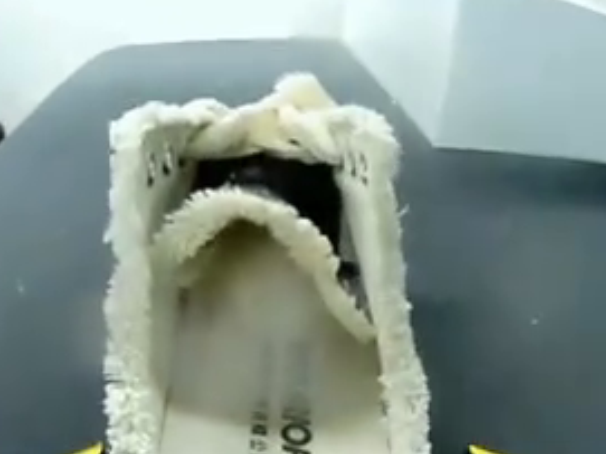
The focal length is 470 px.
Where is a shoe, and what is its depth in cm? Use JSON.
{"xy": [267, 385], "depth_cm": 14.6}
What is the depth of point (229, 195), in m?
0.124
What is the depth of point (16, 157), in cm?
33.4
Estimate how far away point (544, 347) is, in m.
0.196
